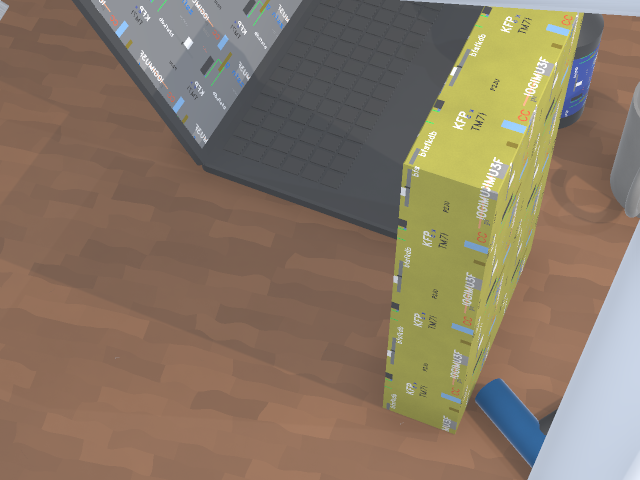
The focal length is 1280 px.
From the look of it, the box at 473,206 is seven hundred sixty-four millimetres from the camera.
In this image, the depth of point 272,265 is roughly one thousand seventy-four millimetres.
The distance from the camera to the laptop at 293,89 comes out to one thousand one hundred eighty-one millimetres.
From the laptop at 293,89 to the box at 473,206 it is four hundred forty-nine millimetres.
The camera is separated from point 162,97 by one thousand ninety-three millimetres.
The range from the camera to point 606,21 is one thousand two hundred fifty-five millimetres.
